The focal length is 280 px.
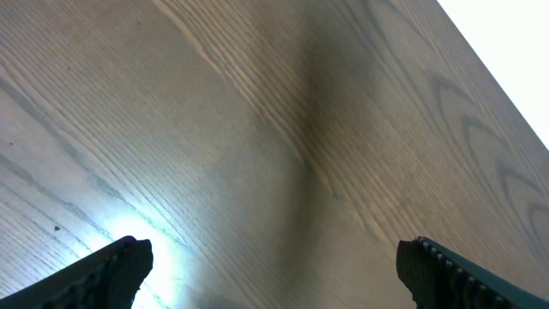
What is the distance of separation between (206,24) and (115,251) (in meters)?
0.348

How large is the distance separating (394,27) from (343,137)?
0.195m

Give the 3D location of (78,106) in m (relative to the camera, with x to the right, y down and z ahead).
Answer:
(-0.234, -0.057, 0.325)

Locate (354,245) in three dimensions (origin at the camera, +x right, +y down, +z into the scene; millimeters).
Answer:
(114, 131, 405)

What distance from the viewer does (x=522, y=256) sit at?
48.3 centimetres

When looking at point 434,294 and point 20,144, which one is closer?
point 434,294

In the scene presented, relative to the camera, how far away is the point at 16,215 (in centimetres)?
30.8

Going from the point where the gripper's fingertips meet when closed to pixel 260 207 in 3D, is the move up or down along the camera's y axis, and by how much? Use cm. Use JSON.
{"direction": "down", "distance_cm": 3.6}

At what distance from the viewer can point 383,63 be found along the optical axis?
42.6 centimetres

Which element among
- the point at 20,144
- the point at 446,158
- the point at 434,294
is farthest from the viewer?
the point at 446,158

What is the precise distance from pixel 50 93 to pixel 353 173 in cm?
39.8

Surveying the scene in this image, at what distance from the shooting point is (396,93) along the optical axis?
430 mm

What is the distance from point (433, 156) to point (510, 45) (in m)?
0.204

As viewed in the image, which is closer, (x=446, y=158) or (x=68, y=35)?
(x=68, y=35)

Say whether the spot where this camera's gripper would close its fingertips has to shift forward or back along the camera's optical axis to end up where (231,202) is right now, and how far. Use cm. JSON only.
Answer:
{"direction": "forward", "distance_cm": 26.9}

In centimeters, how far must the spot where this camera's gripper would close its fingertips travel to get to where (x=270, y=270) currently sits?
30.5

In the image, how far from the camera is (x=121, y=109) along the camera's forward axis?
13.22 inches

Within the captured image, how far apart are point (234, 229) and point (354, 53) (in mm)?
306

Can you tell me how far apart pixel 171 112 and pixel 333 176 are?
0.235 metres

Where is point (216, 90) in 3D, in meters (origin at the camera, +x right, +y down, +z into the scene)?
(-0.079, -0.084, 0.364)

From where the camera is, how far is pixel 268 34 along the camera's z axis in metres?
0.384

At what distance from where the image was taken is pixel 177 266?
34.7 cm

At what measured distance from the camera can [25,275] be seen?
309 millimetres

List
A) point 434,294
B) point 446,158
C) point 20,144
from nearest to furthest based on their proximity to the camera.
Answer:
point 434,294 < point 20,144 < point 446,158

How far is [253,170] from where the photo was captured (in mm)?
373

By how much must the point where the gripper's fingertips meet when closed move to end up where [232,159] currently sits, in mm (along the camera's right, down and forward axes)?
(-58, -28, 271)

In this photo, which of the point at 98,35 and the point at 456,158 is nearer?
the point at 98,35
